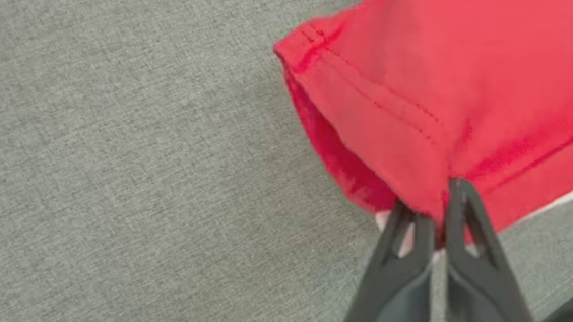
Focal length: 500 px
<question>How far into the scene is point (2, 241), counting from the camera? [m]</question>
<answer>0.237</answer>
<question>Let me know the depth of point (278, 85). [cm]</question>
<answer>24.8</answer>
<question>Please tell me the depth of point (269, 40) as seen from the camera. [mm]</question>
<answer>251</answer>
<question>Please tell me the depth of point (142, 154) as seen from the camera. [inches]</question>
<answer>9.6</answer>
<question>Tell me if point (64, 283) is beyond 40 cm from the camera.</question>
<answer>No</answer>
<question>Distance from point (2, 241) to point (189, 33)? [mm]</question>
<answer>117</answer>
